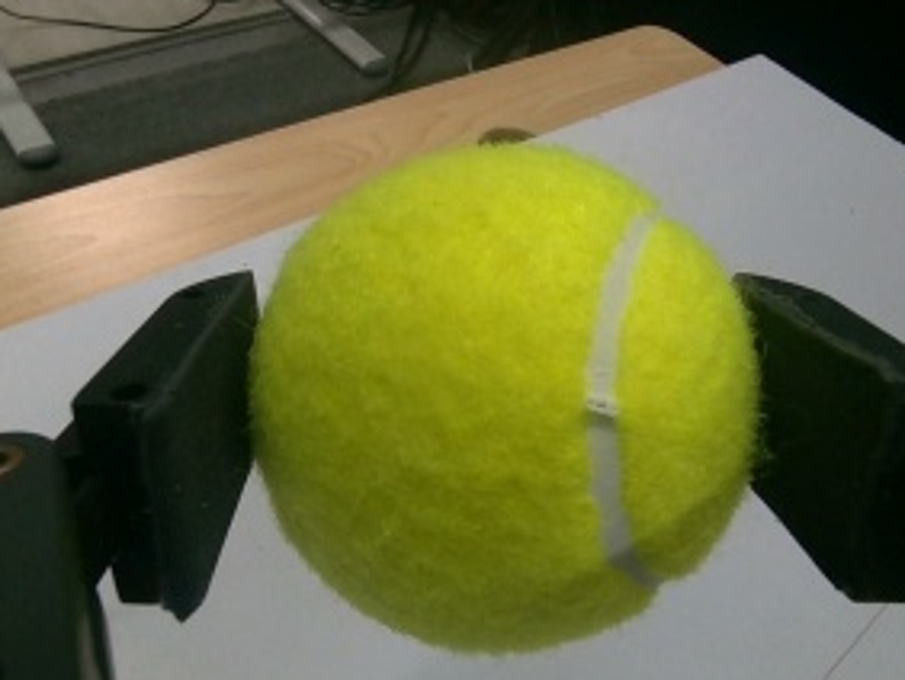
Grasp planning: width of the tennis ball? Round it. Tell me briefly.
About 7 centimeters, judging by the image.
What's the range from the camera to the tennis ball? Round it. Tell me briefly.
Its depth is about 8 centimeters.
